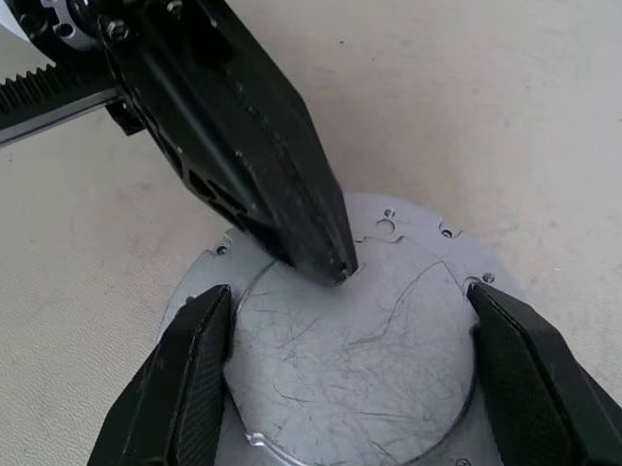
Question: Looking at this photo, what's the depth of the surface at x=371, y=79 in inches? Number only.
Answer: 7.2

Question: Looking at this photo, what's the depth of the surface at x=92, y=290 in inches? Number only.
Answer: 5.3

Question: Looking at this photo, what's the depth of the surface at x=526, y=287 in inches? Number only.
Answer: 5.3

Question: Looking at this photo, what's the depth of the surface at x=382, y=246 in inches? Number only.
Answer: 4.3

